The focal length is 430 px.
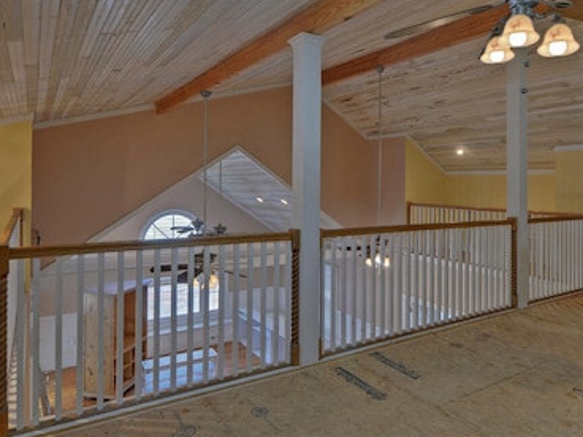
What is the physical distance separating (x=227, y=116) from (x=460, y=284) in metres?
4.21

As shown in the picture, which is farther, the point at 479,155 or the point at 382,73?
the point at 479,155

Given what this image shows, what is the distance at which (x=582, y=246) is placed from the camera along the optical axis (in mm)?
5385

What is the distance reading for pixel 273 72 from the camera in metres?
5.77

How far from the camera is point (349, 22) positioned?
3853mm

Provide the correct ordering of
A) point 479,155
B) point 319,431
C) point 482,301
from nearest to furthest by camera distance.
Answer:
point 319,431
point 482,301
point 479,155

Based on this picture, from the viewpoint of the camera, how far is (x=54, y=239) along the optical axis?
19.3 feet

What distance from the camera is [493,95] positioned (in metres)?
5.48

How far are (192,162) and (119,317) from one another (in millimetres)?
4147

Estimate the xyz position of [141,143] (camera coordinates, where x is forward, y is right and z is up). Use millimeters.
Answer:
(6258, -2184, 1124)

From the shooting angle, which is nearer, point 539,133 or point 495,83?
point 495,83

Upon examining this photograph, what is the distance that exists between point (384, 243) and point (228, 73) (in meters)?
2.29

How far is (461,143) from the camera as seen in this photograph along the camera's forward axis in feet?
24.2

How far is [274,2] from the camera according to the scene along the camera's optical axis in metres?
2.69

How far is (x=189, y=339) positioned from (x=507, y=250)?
349 centimetres

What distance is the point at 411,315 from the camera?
417 cm

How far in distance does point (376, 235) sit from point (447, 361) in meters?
1.14

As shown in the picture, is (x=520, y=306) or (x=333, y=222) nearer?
(x=520, y=306)

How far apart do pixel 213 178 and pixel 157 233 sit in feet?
6.18

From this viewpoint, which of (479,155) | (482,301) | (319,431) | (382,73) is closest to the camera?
(319,431)

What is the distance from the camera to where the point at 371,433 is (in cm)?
249

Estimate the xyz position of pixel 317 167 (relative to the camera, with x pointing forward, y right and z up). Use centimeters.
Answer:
(331, 21, 41)

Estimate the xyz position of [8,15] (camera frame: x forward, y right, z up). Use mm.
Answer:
(2007, -1351, 980)
